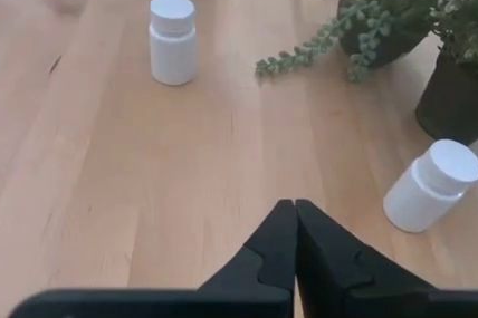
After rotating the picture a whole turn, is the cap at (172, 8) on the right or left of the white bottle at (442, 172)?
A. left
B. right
A. left
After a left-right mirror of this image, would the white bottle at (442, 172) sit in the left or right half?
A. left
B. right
A. left
